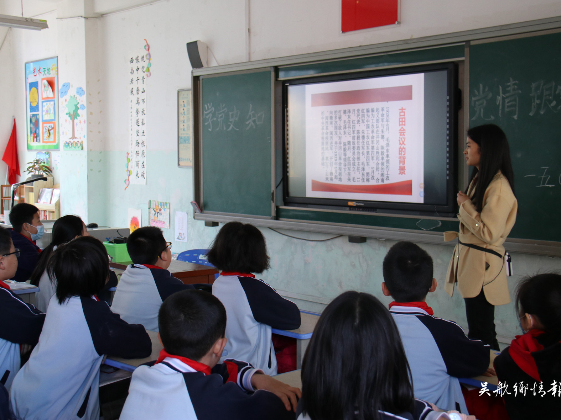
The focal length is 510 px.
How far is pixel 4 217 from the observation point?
6187 millimetres

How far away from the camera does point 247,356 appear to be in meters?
1.95

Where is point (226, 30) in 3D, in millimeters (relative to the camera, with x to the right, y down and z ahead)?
(-461, -1534, 4323)

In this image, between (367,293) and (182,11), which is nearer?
(367,293)

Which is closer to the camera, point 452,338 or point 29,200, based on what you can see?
point 452,338

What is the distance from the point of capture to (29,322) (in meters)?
1.79

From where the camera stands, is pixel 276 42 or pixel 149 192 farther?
pixel 149 192

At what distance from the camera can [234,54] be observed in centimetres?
427

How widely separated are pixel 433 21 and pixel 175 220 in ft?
9.70

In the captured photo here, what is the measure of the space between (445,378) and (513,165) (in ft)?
5.62

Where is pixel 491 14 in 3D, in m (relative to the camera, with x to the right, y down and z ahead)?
(1.21, -1.12, 2.91)

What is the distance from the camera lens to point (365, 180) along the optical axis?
3445 millimetres

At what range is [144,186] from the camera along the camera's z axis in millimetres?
5262

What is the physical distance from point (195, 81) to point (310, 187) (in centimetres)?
150

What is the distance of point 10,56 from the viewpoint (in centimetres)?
699

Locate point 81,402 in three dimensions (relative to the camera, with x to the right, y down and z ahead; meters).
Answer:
(-0.68, 0.66, 1.73)

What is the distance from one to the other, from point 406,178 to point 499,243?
1003 millimetres

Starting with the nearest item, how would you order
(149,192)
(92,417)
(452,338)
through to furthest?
(452,338), (92,417), (149,192)

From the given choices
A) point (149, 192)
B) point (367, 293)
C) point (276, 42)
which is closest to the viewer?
point (367, 293)

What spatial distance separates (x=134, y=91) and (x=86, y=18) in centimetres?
109

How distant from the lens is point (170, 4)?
477 cm

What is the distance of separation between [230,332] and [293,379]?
523mm

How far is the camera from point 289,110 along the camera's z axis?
3.82 m
